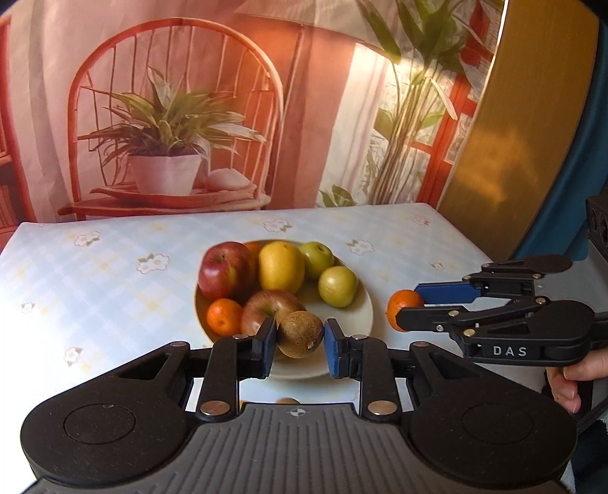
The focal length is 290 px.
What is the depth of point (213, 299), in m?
0.282
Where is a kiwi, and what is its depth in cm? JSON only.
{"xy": [300, 330], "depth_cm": 15.1}
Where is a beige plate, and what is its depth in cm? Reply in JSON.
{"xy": [355, 319], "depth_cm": 31.7}
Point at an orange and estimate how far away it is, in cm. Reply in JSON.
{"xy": [402, 299], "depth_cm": 21.6}
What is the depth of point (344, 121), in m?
0.527
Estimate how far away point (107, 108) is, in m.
0.356
